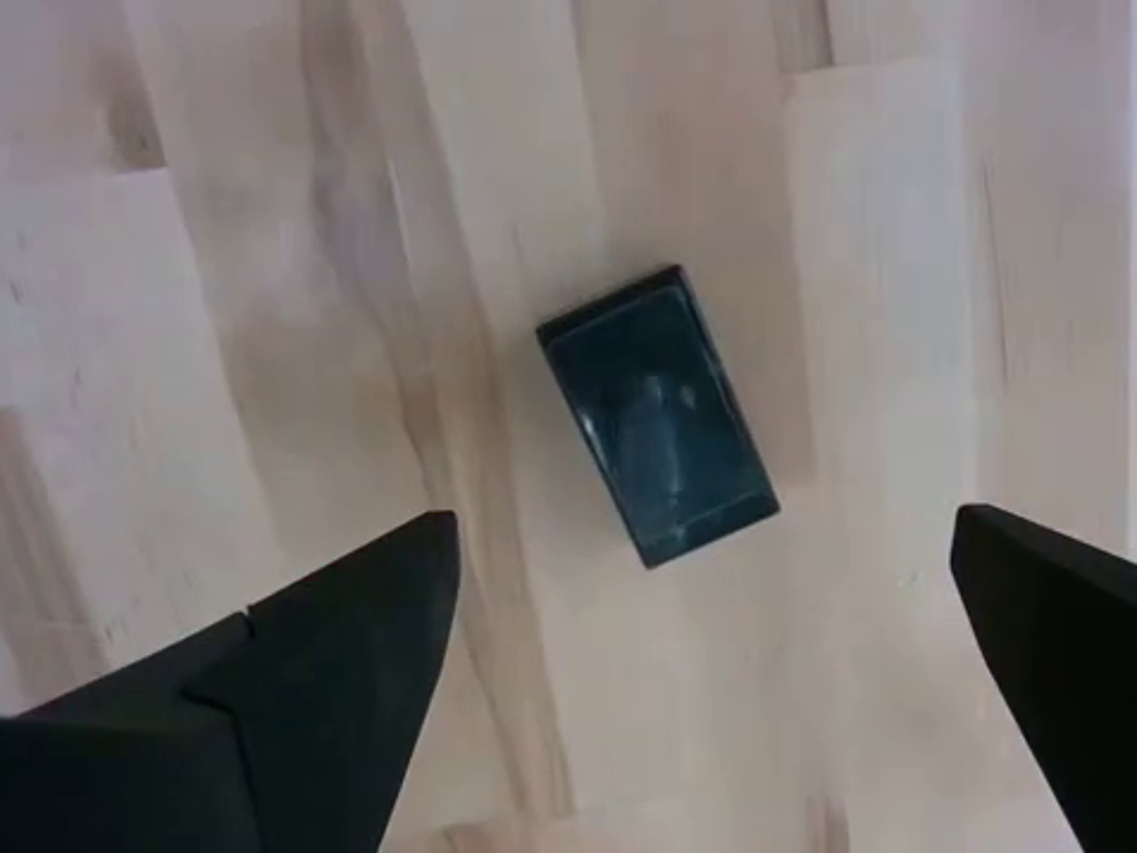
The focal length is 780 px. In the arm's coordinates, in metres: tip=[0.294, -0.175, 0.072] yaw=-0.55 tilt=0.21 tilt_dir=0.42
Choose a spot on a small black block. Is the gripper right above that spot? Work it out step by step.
Small black block: pixel (659, 418)
Going straight down, the gripper lands at: (667, 452)
Offset right in the picture ~ -0.002 m
Offset up in the picture ~ 0.008 m
Picture right, in the arm's axes = (cos(yaw), sin(yaw)) = (cos(-0.55), sin(-0.55)) = (0.853, -0.523)
Picture up, in the arm's axes = (-sin(yaw), cos(yaw)) = (0.523, 0.853)
Move = offset right * picture right + offset up * picture up = -0.002 * (0.853, -0.523) + 0.008 * (0.523, 0.853) = (0.002, 0.008) m
Goal = tip + move = (0.294, -0.175) + (0.002, 0.008) = (0.296, -0.167) m
Length of the move = sqrt(0.002**2 + 0.008**2) = 0.008 m
Lined up (within 0.02 m)? 0.008 < 0.02, so yes
